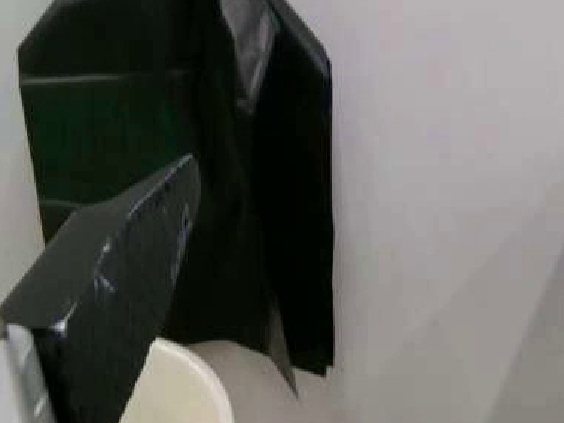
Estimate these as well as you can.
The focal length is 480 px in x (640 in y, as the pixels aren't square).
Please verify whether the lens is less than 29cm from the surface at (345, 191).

no

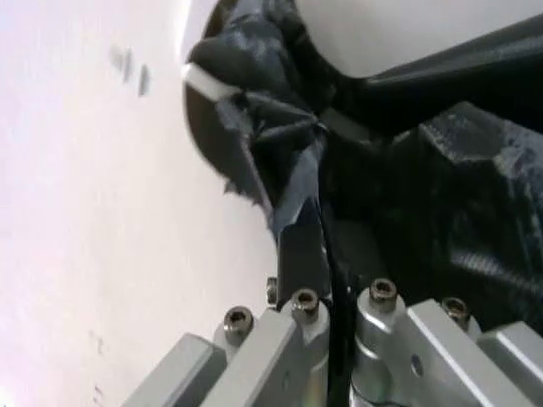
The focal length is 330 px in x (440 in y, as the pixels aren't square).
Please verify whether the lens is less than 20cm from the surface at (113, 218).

no

